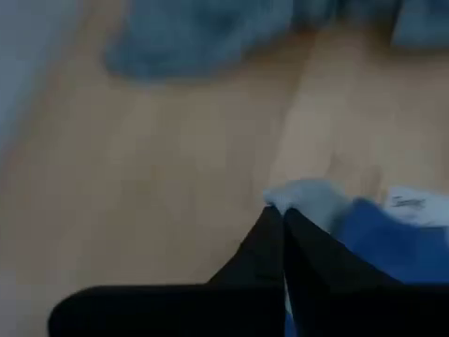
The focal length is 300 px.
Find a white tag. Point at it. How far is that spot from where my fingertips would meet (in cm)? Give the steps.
Where the fingertips would meet: at (285, 224), depth: about 11.0 cm
White tag: at (418, 207), depth: about 22.2 cm
Forward = object depth - fingertip depth = 22.2 - 11.0 = 11.2 cm
Right of the fingertips: about 10.9 cm
Down from the fingertips: about 0.8 cm
Total distance = sqrt(forward^2 + right^2 + down^2) = sqrt(11.2^2 + 10.9^2 + 0.8^2) = 15.6 cm
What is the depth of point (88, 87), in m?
0.241
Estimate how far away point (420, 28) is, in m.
0.236
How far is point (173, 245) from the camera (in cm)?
21.5
